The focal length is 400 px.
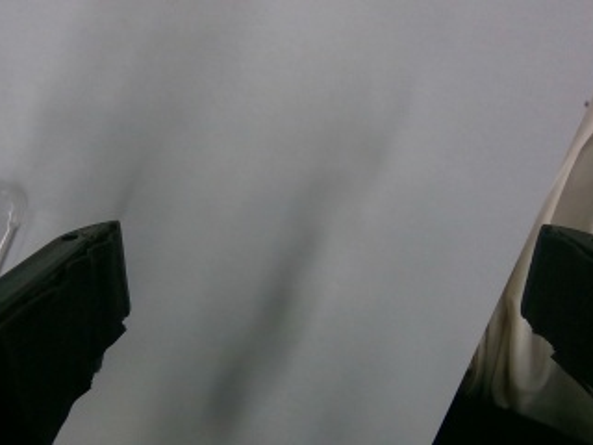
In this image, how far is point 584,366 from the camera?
7.6cm

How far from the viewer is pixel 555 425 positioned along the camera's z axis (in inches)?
8.53

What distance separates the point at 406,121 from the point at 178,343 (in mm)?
144

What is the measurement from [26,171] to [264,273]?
111mm

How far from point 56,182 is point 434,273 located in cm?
17.4

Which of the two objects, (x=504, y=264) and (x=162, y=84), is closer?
(x=162, y=84)

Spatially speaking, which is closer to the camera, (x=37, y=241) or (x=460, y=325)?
(x=37, y=241)

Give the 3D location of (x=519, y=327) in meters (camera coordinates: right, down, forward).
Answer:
(0.115, 0.054, 0.209)

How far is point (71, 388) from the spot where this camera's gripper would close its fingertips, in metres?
0.068

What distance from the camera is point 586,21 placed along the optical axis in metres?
0.187

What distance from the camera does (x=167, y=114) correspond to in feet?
0.564

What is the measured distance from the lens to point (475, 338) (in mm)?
193

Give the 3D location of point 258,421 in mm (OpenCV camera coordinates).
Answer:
(-18, 93, 185)

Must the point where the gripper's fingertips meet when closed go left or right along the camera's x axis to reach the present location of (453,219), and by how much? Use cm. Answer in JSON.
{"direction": "right", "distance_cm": 6.5}

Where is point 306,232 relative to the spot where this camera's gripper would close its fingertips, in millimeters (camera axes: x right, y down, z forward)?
(-3, -2, 69)

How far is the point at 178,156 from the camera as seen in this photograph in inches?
6.84

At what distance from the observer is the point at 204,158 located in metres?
0.175

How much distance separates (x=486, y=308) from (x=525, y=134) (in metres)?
0.083

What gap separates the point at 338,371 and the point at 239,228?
8.1 cm

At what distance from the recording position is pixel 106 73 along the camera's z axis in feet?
0.551

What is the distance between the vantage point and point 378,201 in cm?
18.4

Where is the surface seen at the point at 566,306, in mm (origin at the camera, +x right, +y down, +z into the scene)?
(52, 16, 79)

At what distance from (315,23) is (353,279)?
0.378 ft

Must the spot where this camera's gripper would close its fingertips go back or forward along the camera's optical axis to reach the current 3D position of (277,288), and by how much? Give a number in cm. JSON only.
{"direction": "forward", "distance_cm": 7.0}
